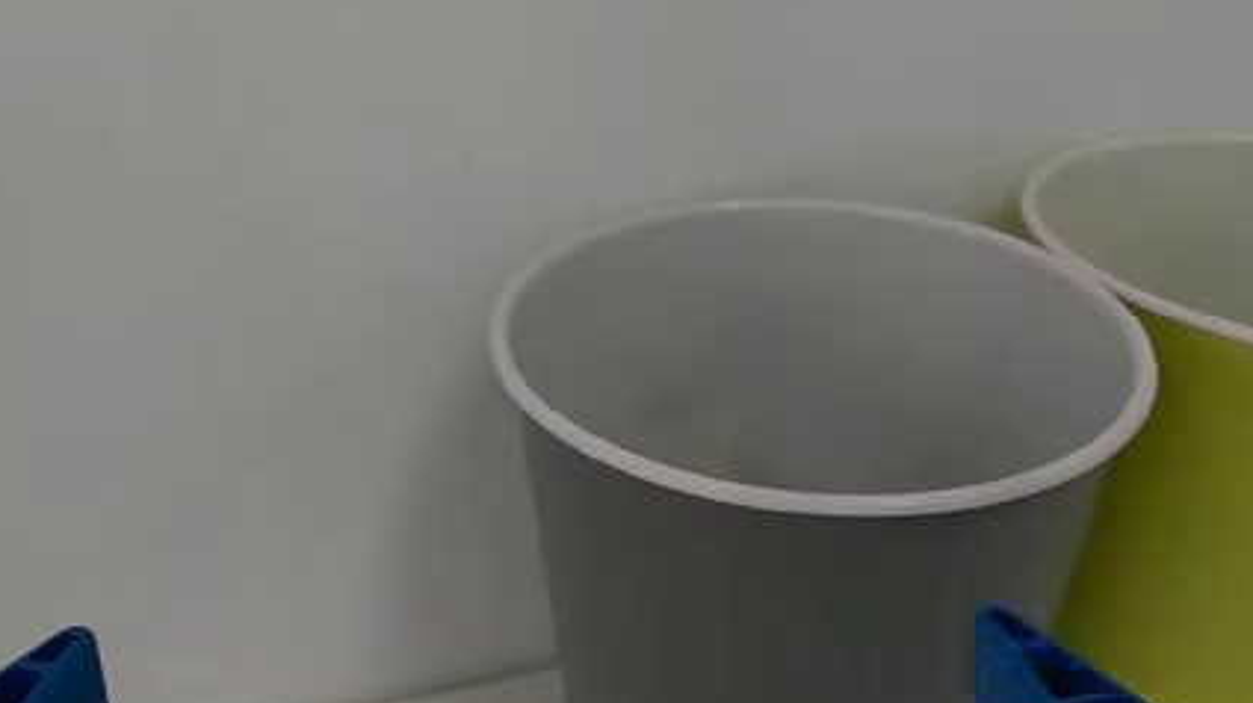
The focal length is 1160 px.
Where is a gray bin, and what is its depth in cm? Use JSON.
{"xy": [772, 515], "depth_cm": 29.8}
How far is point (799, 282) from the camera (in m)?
0.475
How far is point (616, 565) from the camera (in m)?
0.343
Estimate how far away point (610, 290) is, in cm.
45.5
